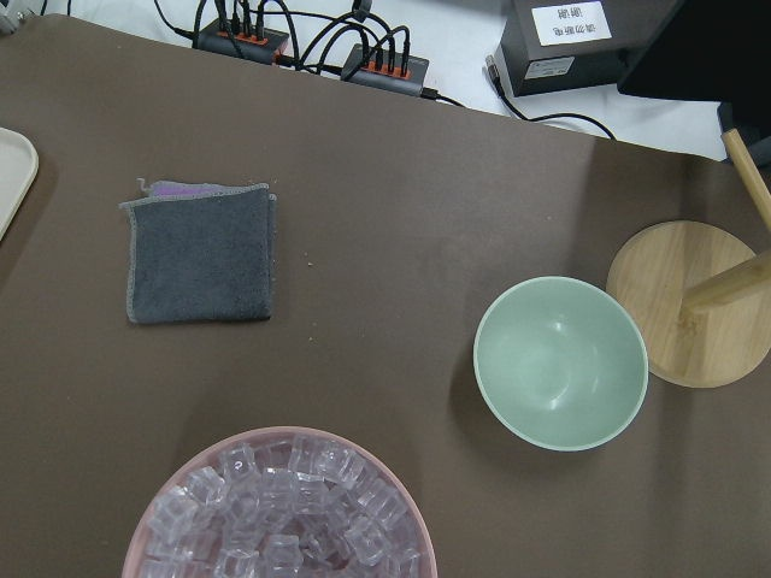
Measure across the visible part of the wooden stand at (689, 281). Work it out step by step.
True size ≈ 14.9 cm
Opposite edges: (689, 222), (689, 385)
Size in pixels = 385 − 222 = 163 px
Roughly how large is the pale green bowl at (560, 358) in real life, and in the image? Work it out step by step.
True size ≈ 13.3 cm
Opposite edges: (560, 277), (560, 449)
Size in pixels = 449 − 277 = 172 px
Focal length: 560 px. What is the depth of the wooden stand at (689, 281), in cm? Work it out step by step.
Distance from the camera = focal length × true size / size in pixels = 560 × 14.9 / 163 = 51.2 cm
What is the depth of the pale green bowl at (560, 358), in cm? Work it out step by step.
Distance from the camera = focal length × true size / size in pixels = 560 × 13.3 / 172 = 43.3 cm
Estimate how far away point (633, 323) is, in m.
0.436
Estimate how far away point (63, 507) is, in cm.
44.8
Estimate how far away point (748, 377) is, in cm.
48.3
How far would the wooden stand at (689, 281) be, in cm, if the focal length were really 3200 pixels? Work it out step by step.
Distance from the camera = focal length × true size / size in pixels = 3200 × 14.9 / 163 = 292.5 cm
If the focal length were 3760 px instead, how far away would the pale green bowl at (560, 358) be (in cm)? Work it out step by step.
Distance from the camera = focal length × true size / size in pixels = 3760 × 13.3 / 172 = 290.7 cm
